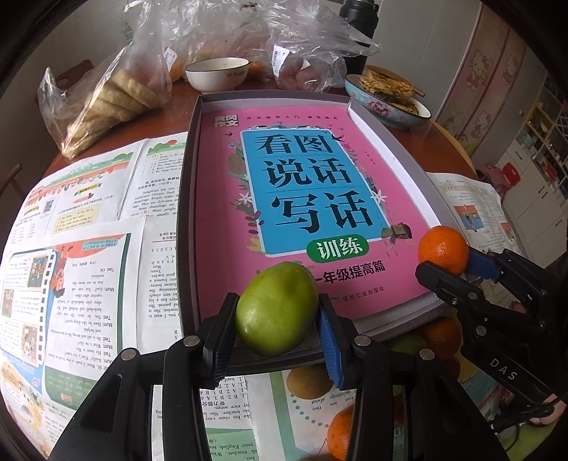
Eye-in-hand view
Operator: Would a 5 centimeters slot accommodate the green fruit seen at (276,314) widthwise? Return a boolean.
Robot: True
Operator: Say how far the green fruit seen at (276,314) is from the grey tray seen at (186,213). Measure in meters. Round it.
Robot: 0.09 meters
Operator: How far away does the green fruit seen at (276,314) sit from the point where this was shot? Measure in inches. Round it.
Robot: 4 inches
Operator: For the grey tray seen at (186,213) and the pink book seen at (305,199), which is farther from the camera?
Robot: The pink book
